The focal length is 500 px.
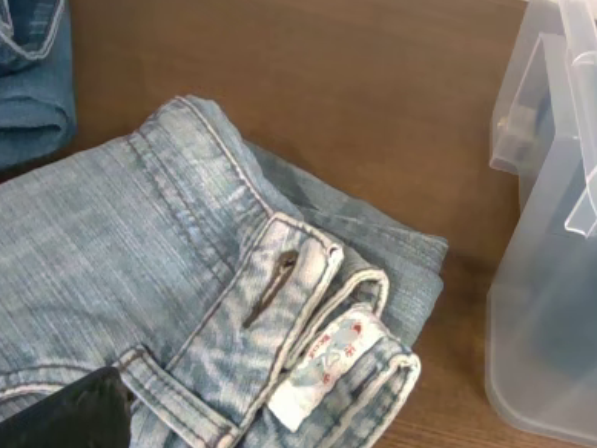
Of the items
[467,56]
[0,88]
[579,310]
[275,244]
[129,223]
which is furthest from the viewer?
[467,56]

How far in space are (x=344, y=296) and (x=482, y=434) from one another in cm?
9.5

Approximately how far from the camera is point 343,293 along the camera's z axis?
0.17 metres

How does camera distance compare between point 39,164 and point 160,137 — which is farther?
point 39,164

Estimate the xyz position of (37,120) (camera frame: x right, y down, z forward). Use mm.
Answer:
(-127, -51, 266)

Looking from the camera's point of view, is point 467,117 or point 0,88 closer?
point 0,88

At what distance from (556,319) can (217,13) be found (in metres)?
0.36

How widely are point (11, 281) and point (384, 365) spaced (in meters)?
0.14

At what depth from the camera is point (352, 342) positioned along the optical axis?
0.543 feet

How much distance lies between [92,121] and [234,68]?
10.4cm

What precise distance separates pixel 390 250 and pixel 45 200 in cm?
14.1

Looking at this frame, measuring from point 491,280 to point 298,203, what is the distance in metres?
0.11

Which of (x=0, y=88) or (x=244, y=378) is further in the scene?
(x=0, y=88)

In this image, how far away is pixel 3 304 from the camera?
19.4cm

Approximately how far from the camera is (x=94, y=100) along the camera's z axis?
1.077 ft

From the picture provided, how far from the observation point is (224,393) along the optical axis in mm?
166

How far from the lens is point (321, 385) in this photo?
162mm

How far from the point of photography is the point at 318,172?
0.30 metres

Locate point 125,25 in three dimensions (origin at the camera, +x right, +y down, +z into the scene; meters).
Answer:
(-0.127, -0.148, 0.389)

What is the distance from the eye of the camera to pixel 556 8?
189 mm

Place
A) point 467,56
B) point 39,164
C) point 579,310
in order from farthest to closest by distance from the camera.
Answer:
point 467,56 > point 39,164 > point 579,310

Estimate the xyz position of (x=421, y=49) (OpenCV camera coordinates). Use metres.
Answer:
(0.104, -0.148, 0.410)

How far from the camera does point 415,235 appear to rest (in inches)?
8.07
